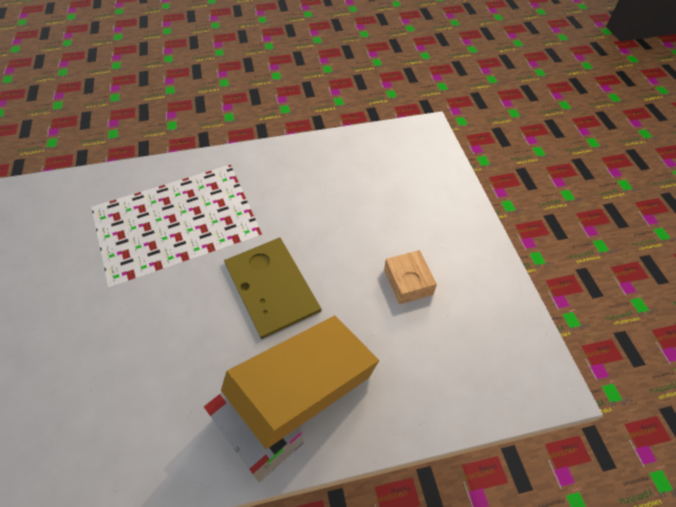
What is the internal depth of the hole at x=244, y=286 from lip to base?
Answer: 0.4 inches.
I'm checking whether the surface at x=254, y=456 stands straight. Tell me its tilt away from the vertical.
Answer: 90°.
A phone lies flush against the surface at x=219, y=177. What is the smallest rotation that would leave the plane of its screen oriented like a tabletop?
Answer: 0°.
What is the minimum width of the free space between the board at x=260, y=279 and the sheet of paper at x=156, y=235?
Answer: 1.2 inches.
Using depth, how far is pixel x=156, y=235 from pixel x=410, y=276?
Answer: 19.7 inches.
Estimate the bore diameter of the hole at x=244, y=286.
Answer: 0.7 inches.
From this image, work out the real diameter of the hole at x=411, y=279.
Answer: 1.3 inches.
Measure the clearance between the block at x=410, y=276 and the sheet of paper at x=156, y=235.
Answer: 9.8 inches.
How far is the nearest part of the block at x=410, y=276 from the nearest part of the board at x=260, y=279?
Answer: 5.4 inches.
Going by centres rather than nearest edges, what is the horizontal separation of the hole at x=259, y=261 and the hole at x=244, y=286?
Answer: 2.3 inches.
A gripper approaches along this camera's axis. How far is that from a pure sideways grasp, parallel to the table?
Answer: 55°.
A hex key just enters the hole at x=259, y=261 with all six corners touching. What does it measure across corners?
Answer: 1.5 inches.
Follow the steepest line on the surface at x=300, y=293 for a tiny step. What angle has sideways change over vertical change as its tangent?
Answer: 90°.
